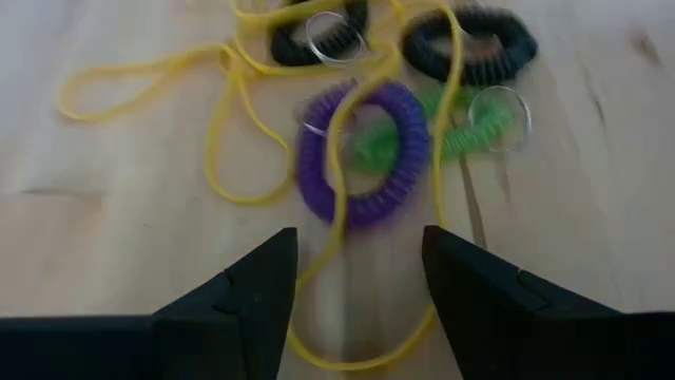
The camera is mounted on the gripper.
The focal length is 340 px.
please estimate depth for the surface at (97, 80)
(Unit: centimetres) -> 15.3 centimetres
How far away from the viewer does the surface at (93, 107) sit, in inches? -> 5.8 inches
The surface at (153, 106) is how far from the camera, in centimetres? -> 14.5 centimetres
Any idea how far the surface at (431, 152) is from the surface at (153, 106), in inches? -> 4.5 inches
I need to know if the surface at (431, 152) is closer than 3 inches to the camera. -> no
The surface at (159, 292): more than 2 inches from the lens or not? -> yes
